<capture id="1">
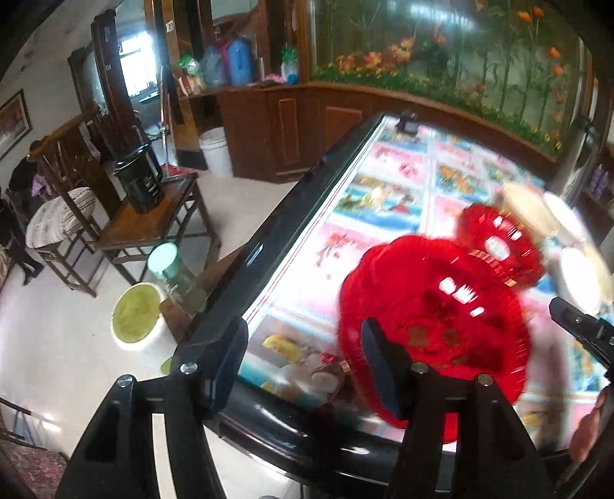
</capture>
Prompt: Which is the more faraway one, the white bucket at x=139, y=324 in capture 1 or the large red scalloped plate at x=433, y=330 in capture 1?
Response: white bucket

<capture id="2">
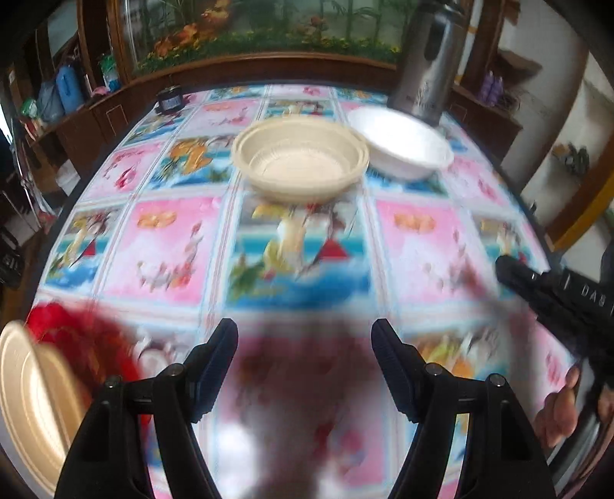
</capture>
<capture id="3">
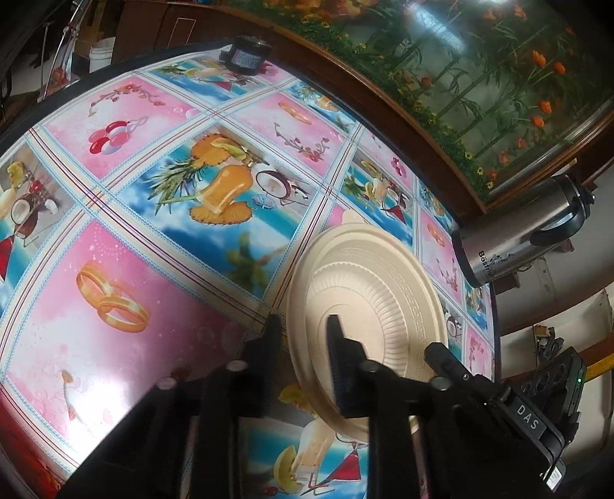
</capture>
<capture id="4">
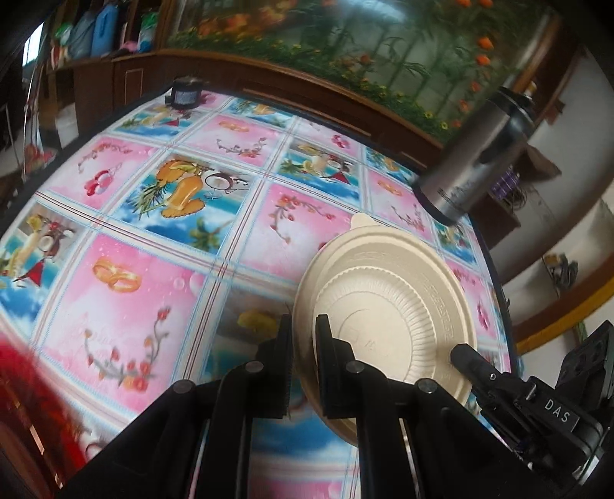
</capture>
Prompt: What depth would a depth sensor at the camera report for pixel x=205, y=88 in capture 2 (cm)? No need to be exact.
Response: 44

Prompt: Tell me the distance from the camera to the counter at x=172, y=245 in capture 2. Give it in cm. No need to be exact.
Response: 21

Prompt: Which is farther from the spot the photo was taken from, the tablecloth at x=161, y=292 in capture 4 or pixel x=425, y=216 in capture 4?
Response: pixel x=425, y=216 in capture 4

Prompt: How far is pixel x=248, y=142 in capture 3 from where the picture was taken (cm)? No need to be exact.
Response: 20

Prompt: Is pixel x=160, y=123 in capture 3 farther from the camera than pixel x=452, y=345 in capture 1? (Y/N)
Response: N

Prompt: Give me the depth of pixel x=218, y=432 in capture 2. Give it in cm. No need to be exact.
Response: 13

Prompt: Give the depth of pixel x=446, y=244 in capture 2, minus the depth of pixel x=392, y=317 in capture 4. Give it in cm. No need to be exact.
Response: 6

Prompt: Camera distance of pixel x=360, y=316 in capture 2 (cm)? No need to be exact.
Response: 18

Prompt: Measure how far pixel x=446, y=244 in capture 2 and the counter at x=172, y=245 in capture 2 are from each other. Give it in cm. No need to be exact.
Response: 29

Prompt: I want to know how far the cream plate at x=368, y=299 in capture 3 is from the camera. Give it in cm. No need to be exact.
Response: 18

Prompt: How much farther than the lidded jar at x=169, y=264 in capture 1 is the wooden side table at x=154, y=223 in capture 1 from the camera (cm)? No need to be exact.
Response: 38

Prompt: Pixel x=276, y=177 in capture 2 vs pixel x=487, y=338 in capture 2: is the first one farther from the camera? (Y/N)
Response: Y

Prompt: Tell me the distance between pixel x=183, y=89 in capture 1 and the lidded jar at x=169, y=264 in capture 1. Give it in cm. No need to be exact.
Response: 174

